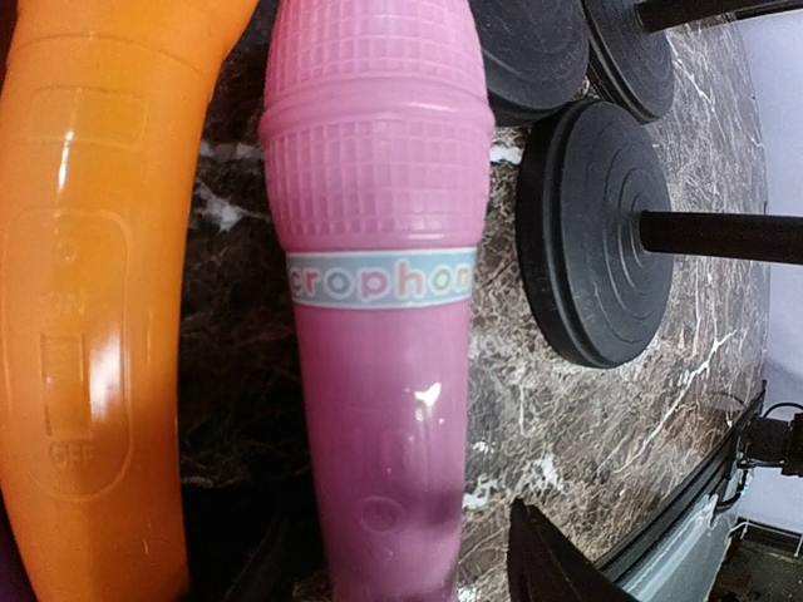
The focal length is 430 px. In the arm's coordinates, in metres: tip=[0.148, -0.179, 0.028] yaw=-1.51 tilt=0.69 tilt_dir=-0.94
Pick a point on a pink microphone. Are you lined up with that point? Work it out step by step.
Pink microphone: pixel (378, 128)
Where the gripper would land if it went straight down: (401, 530)
Gap right in the picture ≈ -0.017 m
Gap up in the picture ≈ 0.081 m
Picture right, in the arm's axes = (cos(yaw), sin(yaw)) = (cos(-1.51), sin(-1.51)) = (0.061, -0.998)
Picture up, in the arm's axes = (-sin(yaw), cos(yaw)) = (0.998, 0.061)
Move = gap right · picture right + gap up · picture up = -0.017 · (0.061, -0.998) + 0.081 · (0.998, 0.061) = (0.080, 0.022) m
Goal = tip + move = (0.148, -0.179) + (0.080, 0.022) = (0.228, -0.157) m
Length of the move = √(0.080² + 0.022²) = 0.083 m
Lined up (within 0.02 m)? 0.083 ≥ 0.02, so no
